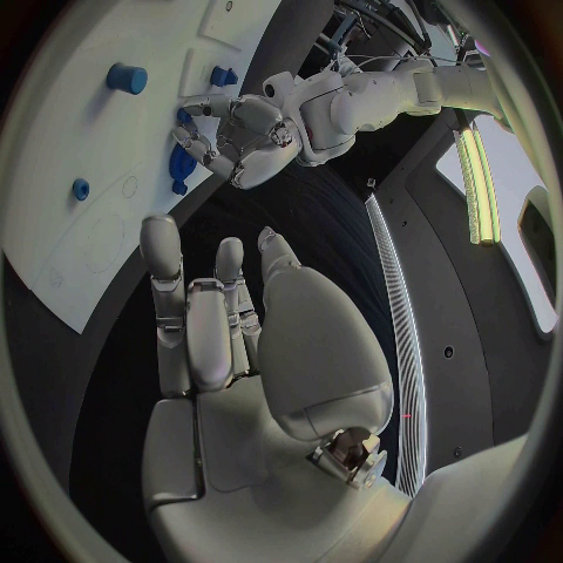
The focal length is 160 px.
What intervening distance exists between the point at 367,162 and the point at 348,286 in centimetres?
205.1

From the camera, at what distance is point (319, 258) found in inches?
40.55

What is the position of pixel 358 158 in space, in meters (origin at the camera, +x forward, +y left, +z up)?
(2.027, -1.291, 1.556)

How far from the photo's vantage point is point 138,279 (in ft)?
0.770

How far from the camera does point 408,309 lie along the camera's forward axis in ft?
4.108

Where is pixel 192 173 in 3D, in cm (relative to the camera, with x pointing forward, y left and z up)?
(25.3, 16.3, 16.8)

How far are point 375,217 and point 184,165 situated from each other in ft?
8.526

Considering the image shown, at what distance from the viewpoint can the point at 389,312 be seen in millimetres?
1404

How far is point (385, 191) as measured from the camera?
2022 mm

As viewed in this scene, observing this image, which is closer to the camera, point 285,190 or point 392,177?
point 285,190

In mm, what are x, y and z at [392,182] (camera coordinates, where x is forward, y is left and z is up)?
(1933, -1840, 1262)

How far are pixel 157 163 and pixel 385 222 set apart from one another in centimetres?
249.1

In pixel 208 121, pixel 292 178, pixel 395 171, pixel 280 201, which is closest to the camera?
pixel 208 121

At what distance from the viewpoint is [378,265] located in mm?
1652

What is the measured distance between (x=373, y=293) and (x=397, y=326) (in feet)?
1.399

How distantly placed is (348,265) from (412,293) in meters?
0.813

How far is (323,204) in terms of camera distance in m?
1.386

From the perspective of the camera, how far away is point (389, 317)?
1.374 m

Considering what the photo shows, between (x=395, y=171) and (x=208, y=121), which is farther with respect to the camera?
(x=395, y=171)

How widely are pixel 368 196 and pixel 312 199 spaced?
70.35 inches

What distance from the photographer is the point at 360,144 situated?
6.230 feet

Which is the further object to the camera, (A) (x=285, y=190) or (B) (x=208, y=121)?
(A) (x=285, y=190)

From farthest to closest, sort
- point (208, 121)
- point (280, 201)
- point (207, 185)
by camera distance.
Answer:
1. point (280, 201)
2. point (207, 185)
3. point (208, 121)
